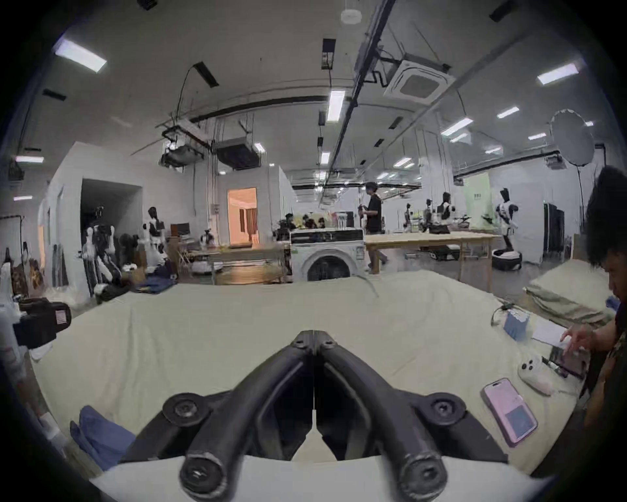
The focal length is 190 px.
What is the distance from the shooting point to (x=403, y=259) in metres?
4.197

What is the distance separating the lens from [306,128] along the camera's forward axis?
697.4 cm

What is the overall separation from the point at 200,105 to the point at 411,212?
7635 mm

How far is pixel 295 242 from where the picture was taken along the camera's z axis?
142.9 cm

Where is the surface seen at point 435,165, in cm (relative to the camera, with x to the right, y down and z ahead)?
(431.6, -304.5, 521.9)

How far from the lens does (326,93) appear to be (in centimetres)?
400.9

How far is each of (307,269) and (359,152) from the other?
9057mm

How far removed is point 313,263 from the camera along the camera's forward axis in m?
1.474

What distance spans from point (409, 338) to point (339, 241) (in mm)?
1042

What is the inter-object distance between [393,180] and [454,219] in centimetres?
541.7

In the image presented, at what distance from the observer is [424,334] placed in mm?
435

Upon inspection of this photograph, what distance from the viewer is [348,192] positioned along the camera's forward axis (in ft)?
26.590

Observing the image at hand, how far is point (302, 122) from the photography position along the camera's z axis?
6410mm

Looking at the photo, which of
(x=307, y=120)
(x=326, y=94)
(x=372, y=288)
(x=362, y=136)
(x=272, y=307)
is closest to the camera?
(x=272, y=307)

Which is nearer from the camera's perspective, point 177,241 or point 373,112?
point 177,241

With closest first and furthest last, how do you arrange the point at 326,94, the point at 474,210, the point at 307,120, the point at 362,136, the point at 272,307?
the point at 272,307, the point at 474,210, the point at 326,94, the point at 307,120, the point at 362,136

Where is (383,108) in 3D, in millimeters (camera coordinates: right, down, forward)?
(2591, -5287, 5219)

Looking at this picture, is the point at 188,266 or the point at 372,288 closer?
the point at 372,288

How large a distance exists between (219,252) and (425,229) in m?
5.327

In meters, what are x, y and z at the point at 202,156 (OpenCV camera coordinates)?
(-3.633, -3.101, 4.901)

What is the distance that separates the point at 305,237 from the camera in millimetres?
1424

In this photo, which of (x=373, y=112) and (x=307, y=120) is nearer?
(x=373, y=112)

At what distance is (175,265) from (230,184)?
3.981m
